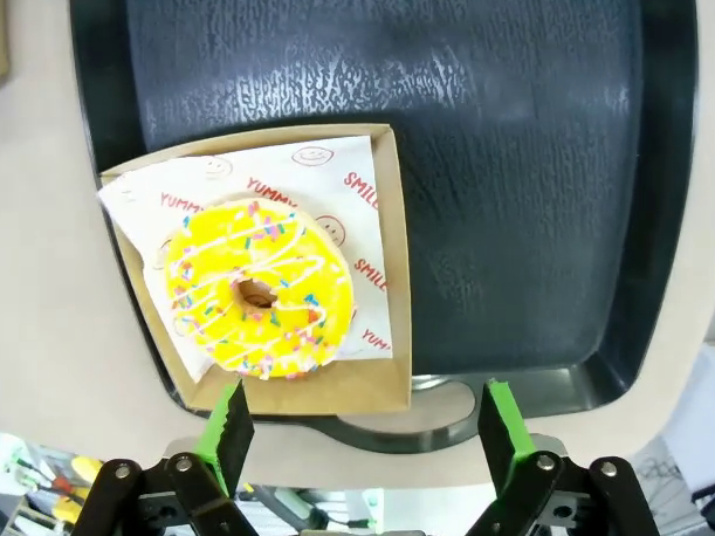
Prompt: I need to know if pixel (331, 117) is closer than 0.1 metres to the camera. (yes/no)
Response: No.

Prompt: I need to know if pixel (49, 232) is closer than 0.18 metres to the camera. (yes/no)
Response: No.

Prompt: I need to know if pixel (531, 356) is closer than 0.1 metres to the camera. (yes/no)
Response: No.

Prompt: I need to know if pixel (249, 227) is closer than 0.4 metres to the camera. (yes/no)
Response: Yes.

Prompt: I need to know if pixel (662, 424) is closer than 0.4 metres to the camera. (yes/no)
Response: Yes.

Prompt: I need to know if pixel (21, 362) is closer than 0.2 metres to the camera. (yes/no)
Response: No.

